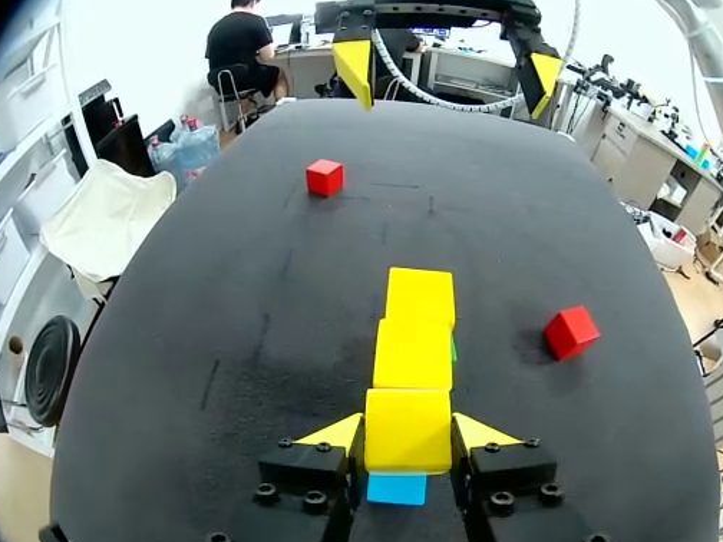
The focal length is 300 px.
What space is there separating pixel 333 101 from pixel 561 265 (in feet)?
1.882

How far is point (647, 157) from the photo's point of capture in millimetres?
1081

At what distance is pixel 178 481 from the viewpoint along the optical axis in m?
0.146

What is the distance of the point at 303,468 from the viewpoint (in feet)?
0.216

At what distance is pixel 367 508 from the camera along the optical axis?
0.140 m

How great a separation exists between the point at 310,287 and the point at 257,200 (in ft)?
0.523

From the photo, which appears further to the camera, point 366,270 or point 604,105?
point 604,105

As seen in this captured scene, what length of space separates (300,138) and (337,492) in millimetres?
495

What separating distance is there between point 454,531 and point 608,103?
7.554 ft

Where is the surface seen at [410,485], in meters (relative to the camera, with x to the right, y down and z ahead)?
(0.022, 0.109, 0.125)

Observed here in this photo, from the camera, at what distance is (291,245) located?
0.945 feet

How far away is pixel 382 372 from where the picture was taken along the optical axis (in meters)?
0.110

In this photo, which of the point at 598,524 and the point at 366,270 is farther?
the point at 366,270

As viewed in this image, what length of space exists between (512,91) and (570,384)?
107.80 inches

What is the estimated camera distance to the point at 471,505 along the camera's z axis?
59 mm

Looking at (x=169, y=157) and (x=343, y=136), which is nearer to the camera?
(x=343, y=136)

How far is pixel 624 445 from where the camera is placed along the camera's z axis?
0.138 meters

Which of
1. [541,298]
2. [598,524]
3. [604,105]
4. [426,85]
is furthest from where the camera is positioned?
[426,85]

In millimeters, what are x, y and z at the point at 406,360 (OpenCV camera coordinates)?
(17, 35, 113)

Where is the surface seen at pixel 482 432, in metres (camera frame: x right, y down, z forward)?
(0.037, 0.051, 0.080)

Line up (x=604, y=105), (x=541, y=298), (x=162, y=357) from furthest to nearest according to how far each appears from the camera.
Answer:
(x=604, y=105) → (x=541, y=298) → (x=162, y=357)

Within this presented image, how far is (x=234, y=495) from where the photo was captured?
14.4 cm

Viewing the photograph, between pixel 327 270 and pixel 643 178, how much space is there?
2.045m
